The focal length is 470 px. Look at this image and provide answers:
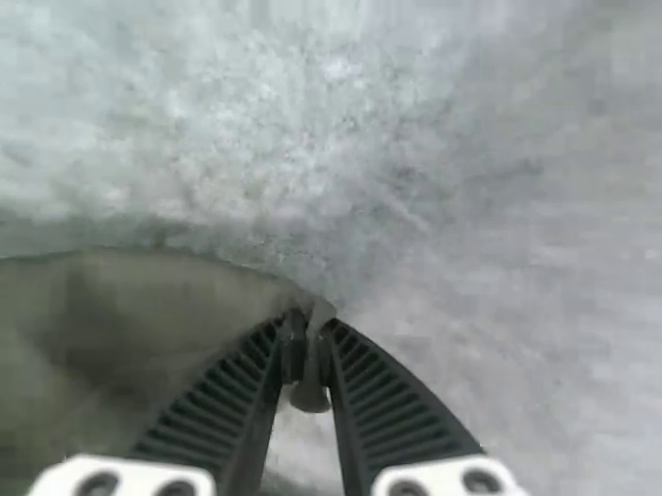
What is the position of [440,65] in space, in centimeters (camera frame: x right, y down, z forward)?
(2.8, -5.2, 13.2)

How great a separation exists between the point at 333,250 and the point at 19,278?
9.3 cm

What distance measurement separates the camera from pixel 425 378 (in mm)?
168

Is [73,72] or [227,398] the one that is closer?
[227,398]

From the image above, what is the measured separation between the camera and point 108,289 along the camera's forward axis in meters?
0.137

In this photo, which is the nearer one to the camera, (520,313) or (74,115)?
(74,115)

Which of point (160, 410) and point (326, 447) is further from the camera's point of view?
point (326, 447)

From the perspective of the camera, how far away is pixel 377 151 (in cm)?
14.0

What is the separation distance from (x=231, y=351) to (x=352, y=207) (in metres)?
0.059

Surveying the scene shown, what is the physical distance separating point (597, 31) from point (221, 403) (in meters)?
0.137

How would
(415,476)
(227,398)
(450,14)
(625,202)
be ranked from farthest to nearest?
(625,202) > (450,14) > (227,398) > (415,476)

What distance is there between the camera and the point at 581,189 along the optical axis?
14.6 centimetres

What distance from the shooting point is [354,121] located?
0.448 feet

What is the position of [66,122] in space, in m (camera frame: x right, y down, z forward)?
(-0.079, -0.036, 0.135)

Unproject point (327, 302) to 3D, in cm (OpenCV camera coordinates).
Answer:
(-0.4, 1.8, 15.4)

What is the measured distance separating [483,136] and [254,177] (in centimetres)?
7.0

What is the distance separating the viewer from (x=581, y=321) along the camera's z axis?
0.162m

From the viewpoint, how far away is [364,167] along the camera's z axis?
0.142m

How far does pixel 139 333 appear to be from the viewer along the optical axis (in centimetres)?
14.4

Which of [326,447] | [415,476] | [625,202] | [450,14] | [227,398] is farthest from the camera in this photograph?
[326,447]

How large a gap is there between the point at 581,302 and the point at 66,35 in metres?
0.177

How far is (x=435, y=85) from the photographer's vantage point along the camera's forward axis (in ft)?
0.438

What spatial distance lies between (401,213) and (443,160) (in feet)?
0.067
